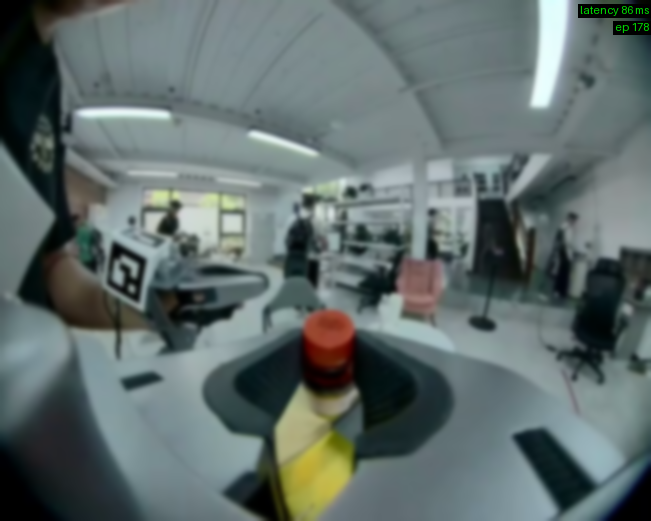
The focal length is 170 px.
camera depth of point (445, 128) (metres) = 1.76
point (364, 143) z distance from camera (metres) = 2.60
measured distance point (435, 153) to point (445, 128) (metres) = 0.51
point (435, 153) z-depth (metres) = 2.24
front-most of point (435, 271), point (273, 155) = point (435, 271)
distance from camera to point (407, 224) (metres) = 2.80
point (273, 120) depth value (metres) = 2.01
